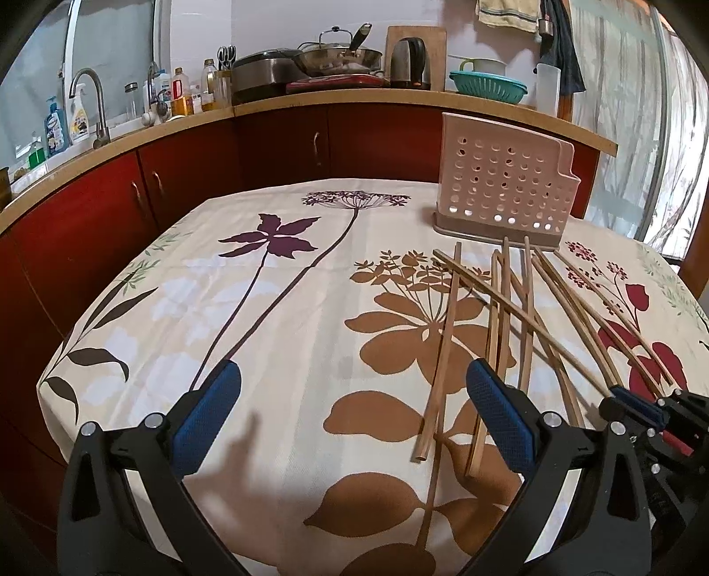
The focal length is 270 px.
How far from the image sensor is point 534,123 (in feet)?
1.44

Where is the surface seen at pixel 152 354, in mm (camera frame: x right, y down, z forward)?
(-171, 58, 179)

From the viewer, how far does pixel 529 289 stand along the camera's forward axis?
9.10 inches

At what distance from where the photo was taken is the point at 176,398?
151mm

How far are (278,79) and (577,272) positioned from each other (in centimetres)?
110.2

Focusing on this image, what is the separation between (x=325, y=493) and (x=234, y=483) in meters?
0.05

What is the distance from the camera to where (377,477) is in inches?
4.68

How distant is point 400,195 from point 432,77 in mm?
826

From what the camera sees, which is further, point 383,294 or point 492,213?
point 492,213

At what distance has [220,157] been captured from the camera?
750 millimetres

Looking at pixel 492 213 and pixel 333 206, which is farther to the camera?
pixel 333 206

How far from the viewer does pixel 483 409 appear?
0.09 metres

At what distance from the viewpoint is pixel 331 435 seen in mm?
139

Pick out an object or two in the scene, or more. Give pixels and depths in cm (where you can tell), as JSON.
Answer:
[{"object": "floral tablecloth", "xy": [283, 310], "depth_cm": 22.2}, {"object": "pink perforated utensil holder", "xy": [505, 186], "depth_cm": 26.5}, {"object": "sink tap", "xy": [100, 107]}, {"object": "kettle", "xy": [408, 62], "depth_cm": 67.4}]

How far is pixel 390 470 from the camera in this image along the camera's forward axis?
122 mm

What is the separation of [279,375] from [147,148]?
720mm

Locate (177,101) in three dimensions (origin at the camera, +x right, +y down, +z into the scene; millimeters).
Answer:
(-760, -797, 786)

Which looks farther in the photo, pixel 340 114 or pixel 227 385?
pixel 340 114
